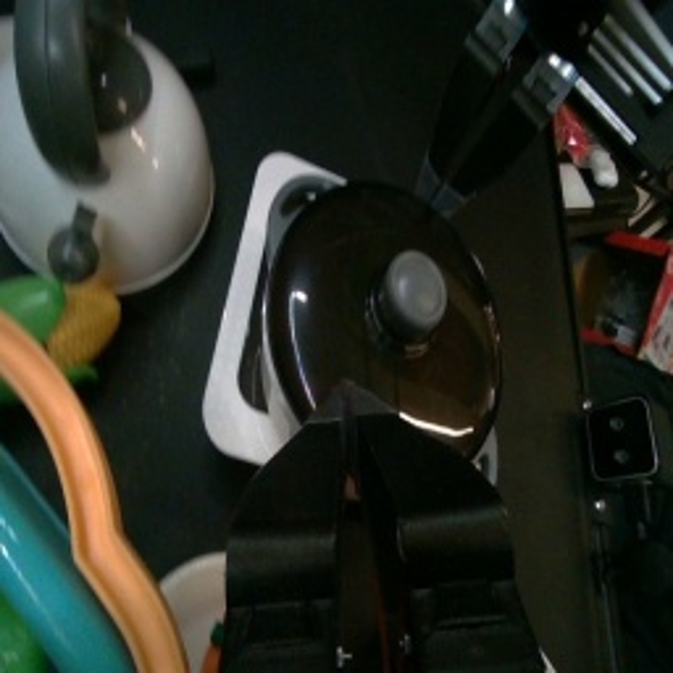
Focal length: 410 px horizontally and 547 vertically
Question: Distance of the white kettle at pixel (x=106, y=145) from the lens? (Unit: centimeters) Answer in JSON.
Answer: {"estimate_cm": 19.1}

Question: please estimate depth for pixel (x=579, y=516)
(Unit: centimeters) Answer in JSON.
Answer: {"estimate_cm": 29.2}

